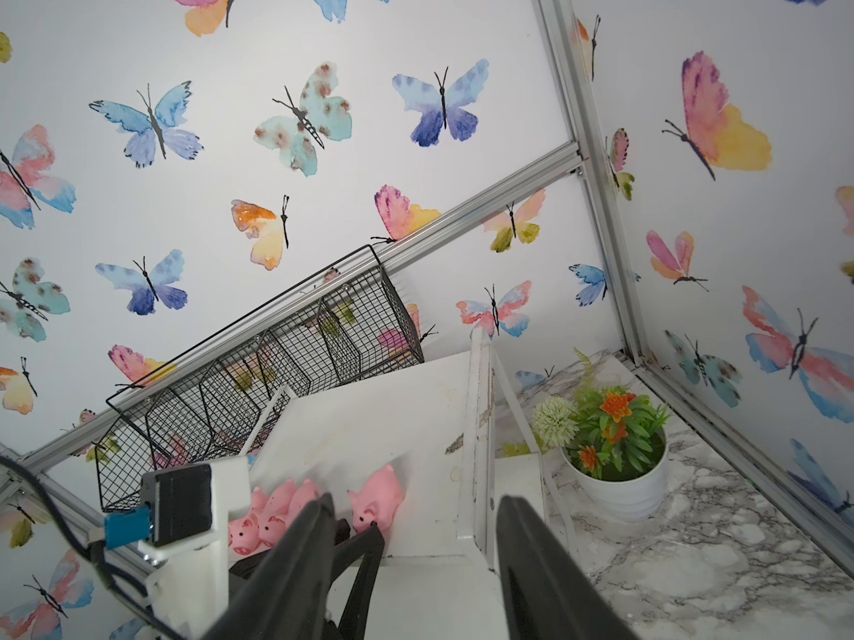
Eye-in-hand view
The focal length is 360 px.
Identify whether the pig at (376, 503) is left or right of the gripper in the image.
Options: right | left
-> left
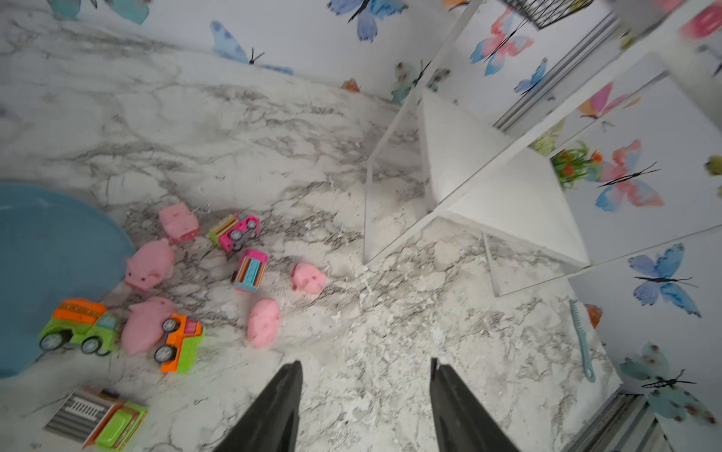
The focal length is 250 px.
Identify whether the marble at (139, 126) is left or right of the gripper in the image.
Options: right | left
-> left
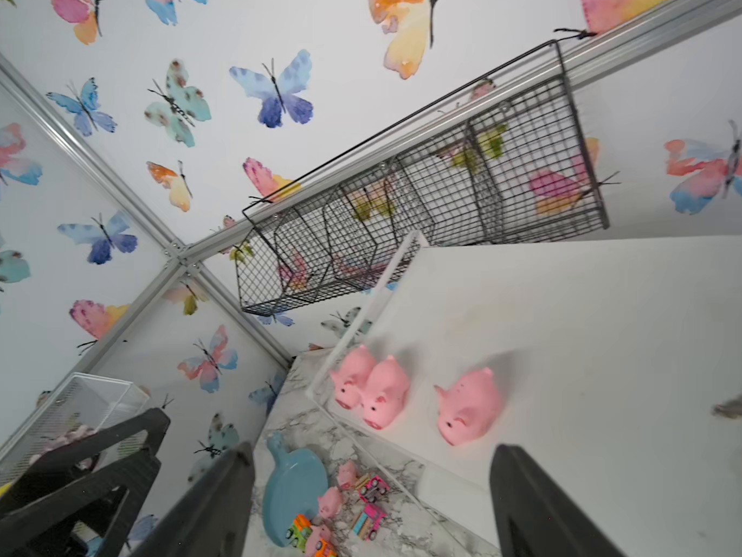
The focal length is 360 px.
Identify whether the pig at (473, 404) is left or right of the gripper in the image.
Options: left | right
-> right
